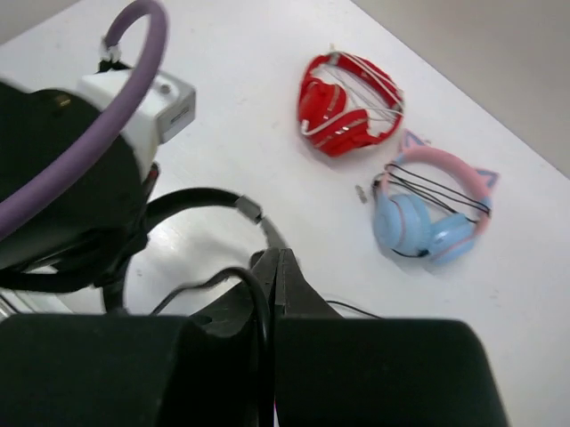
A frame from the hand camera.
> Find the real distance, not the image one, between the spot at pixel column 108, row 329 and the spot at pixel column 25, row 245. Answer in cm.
12.8 cm
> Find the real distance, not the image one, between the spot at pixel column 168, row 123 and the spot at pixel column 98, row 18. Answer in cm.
47.2 cm
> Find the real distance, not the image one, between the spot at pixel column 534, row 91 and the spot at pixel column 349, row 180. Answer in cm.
35.0 cm
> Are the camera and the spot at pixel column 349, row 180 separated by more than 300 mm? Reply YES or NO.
YES
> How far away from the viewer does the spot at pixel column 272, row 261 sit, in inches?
4.9 in
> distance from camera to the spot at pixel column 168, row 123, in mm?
222 mm
